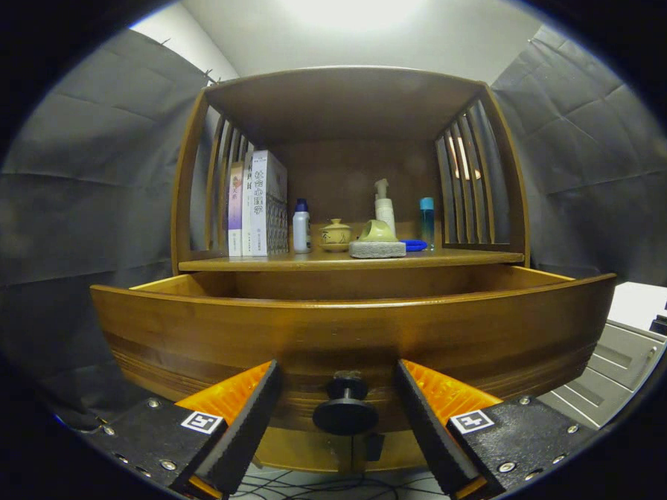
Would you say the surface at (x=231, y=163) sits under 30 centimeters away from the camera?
no
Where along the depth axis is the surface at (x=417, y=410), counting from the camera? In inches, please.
Around 3.4 inches.
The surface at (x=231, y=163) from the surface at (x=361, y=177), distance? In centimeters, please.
Looks like 34.6 centimeters.
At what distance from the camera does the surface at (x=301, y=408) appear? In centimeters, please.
14.3 centimeters from the camera.
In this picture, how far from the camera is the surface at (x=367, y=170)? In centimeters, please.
That's 64.8 centimeters.
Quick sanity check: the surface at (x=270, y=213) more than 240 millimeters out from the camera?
yes
